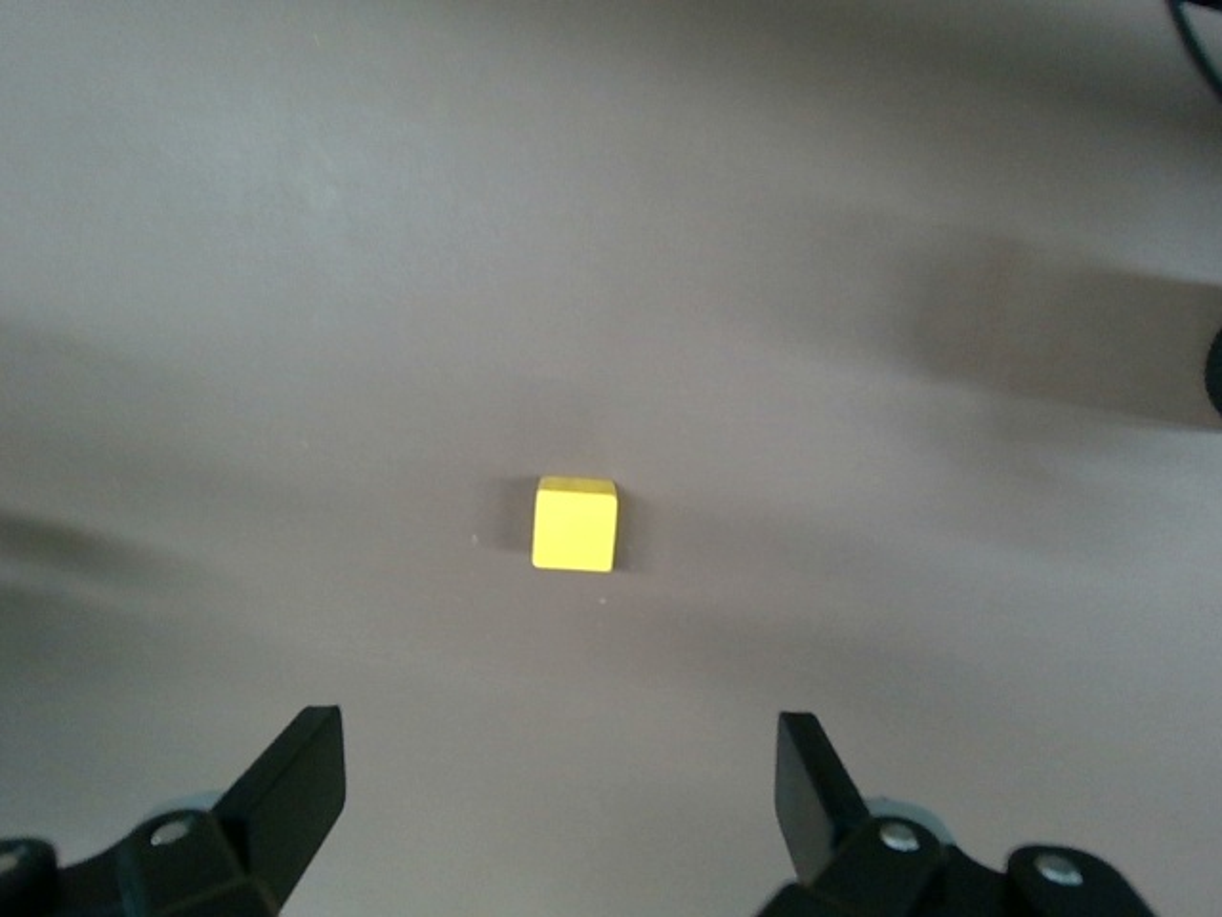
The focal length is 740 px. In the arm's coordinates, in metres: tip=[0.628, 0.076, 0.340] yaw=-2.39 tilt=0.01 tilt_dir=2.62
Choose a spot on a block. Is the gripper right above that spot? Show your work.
Block: pixel (577, 524)
Going straight down, the gripper lands at: (591, 497)
Offset right in the picture ≈ -0.009 m
Offset up in the picture ≈ -0.017 m
Picture right, in the arm's axes = (cos(yaw), sin(yaw)) = (cos(-2.39), sin(-2.39)) = (-0.731, -0.683)
Picture up, in the arm's axes = (-sin(yaw), cos(yaw)) = (0.683, -0.731)
Move = offset right × picture right + offset up × picture up = -0.009 × (-0.731, -0.683) + (-0.017) × (0.683, -0.731) = (-0.005, 0.019) m
Target = tip + move = (0.628, 0.076) + (-0.005, 0.019) = (0.623, 0.095) m
Distance to move = √((-0.005)² + 0.019²) = 0.01965 m
Lined up (within 0.02 m)? 0.01965 < 0.02, so yes
